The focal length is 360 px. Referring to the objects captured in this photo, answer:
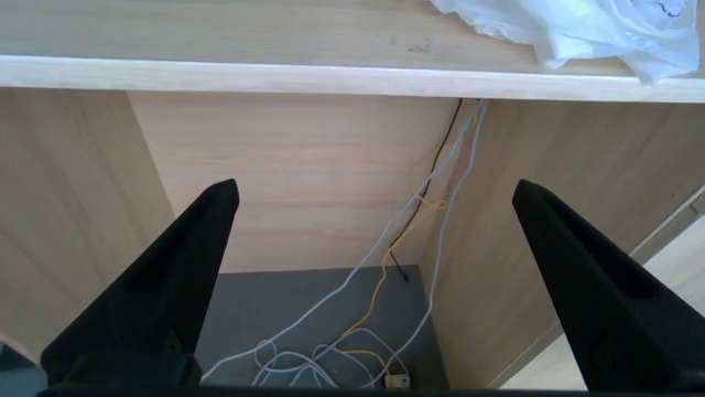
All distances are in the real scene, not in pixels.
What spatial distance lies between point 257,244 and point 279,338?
0.900 feet

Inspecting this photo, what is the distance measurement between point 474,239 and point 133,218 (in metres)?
0.72

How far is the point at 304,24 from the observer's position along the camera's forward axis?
9.46 inches

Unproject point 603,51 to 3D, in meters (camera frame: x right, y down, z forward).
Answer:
(0.161, -0.102, 0.227)

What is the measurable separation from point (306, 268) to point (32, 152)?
0.81 meters

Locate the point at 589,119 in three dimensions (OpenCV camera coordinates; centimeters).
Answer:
(33.7, -13.0, 50.1)

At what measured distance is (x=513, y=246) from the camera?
69.2 centimetres

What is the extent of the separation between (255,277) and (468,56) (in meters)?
1.03

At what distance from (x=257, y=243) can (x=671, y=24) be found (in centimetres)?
98.3

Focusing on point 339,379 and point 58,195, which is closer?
point 58,195

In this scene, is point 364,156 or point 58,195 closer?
point 58,195

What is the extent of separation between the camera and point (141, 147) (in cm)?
75.6

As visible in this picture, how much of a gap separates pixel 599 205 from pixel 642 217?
0.06 m

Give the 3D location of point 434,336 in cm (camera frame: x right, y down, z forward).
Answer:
(25.9, 36.6, 108.6)

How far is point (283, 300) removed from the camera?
1.11 meters

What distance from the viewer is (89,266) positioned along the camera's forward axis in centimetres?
57.9

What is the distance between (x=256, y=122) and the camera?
2.527 ft

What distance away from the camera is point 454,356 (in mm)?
982

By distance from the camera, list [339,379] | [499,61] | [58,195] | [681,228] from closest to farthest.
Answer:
[499,61] → [681,228] → [58,195] → [339,379]

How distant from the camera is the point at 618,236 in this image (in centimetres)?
47.4

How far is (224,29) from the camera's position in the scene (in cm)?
23.5

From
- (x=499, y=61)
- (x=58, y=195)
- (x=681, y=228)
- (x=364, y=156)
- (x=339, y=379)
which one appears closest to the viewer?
(x=499, y=61)

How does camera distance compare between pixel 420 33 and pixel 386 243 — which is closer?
pixel 420 33
